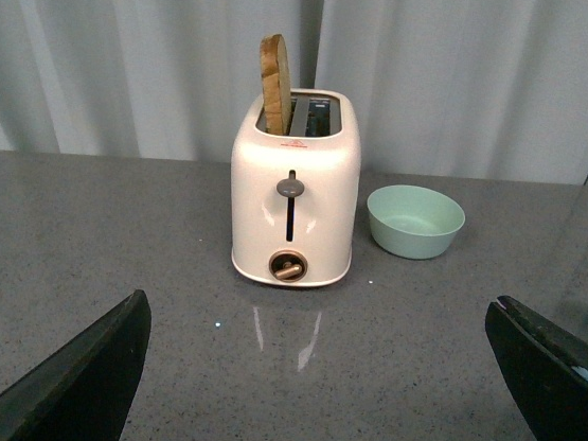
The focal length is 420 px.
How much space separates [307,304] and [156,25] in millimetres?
457

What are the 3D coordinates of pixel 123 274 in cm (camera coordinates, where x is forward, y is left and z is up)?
(47.1, 19.4, -6.1)

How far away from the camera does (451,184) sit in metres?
0.711

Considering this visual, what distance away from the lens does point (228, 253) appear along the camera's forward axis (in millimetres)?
512

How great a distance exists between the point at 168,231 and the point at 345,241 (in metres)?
0.246

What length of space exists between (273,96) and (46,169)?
1.615 ft

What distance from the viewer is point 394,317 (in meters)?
0.435

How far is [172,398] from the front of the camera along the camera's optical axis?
1.120ft

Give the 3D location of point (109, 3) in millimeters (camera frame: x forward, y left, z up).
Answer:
(606, 272, 319)

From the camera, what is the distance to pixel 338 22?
0.586 meters

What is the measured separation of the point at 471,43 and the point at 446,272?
0.341 meters

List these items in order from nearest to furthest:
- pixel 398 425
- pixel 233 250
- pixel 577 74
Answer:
pixel 398 425 → pixel 233 250 → pixel 577 74

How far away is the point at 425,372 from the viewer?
37.7 centimetres

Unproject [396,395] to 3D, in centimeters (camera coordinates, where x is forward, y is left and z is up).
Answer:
(35.6, -8.6, -14.6)

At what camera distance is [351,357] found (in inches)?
15.28

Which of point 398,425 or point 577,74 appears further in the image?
point 577,74

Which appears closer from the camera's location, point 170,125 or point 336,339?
point 336,339

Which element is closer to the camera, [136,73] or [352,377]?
[352,377]

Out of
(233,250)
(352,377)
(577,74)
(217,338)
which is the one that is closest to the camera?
(352,377)

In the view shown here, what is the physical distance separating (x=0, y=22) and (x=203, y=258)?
0.507 metres

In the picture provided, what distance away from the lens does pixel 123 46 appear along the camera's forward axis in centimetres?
63.1

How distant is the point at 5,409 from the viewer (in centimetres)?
6.2

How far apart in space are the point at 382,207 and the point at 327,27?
0.259m
